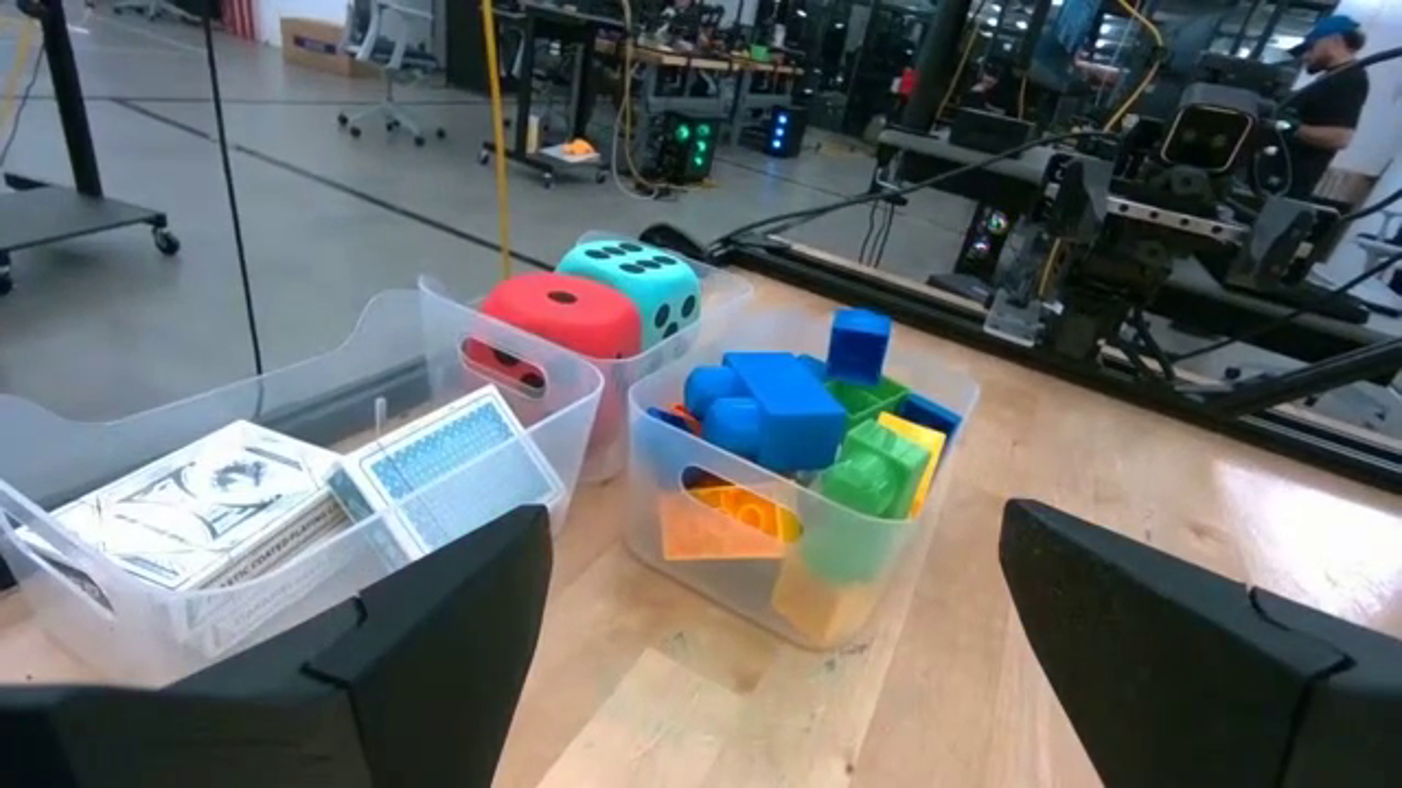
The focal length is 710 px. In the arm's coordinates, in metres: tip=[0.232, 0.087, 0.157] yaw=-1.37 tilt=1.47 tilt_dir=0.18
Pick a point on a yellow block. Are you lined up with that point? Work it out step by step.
Yellow block: pixel (916, 434)
Spot straight below the gripper: below the picture
Gap right in the picture ~ 0.107 m
Gap up in the picture ~ 0.208 m
Picture right, in the arm's axes = (cos(yaw), sin(yaw)) = (cos(-1.37), sin(-1.37)) = (0.199, -0.980)
Picture up, in the arm's axes = (-sin(yaw), cos(yaw)) = (0.980, 0.199)
Move = gap right * picture right + gap up * picture up = 0.107 * (0.199, -0.980) + 0.208 * (0.980, 0.199) = (0.225, -0.063) m
Goal = tip + move = (0.232, 0.087) + (0.225, -0.063) = (0.457, 0.024) m
Length of the move = sqrt(0.225**2 + (-0.063)**2) = 0.234 m
Lined up (within 0.02 m)? 0.234 >= 0.02, so no
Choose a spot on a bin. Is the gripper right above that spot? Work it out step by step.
Bin: pixel (147, 633)
Spot straight below the gripper: below the picture
Gap right in the picture ~ -0.160 m
Gap up in the picture ~ 0.072 m
Picture right, in the arm's axes = (cos(yaw), sin(yaw)) = (cos(-1.37), sin(-1.37)) = (0.199, -0.980)
Picture up, in the arm's axes = (-sin(yaw), cos(yaw)) = (0.980, 0.199)
Move = gap right * picture right + gap up * picture up = -0.160 * (0.199, -0.980) + 0.072 * (0.980, 0.199) = (0.039, 0.171) m
Goal = tip + move = (0.232, 0.087) + (0.039, 0.171) = (0.271, 0.258) m
Length of the move = sqrt(0.039**2 + 0.171**2) = 0.175 m
Lined up (within 0.02 m)? 0.175 >= 0.02, so no
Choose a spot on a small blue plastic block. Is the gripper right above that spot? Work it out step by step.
Small blue plastic block: pixel (859, 340)
Spot straight below the gripper: below the picture
Gap right in the picture ~ 0.081 m
Gap up in the picture ~ 0.256 m
Picture right, in the arm's axes = (cos(yaw), sin(yaw)) = (cos(-1.37), sin(-1.37)) = (0.199, -0.980)
Picture up, in the arm's axes = (-sin(yaw), cos(yaw)) = (0.980, 0.199)
Move = gap right * picture right + gap up * picture up = 0.081 * (0.199, -0.980) + 0.256 * (0.980, 0.199) = (0.267, -0.028) m
Goal = tip + move = (0.232, 0.087) + (0.267, -0.028) = (0.499, 0.059) m
Length of the move = sqrt(0.267**2 + (-0.028)**2) = 0.268 m
Lined up (within 0.02 m)? 0.268 >= 0.02, so no
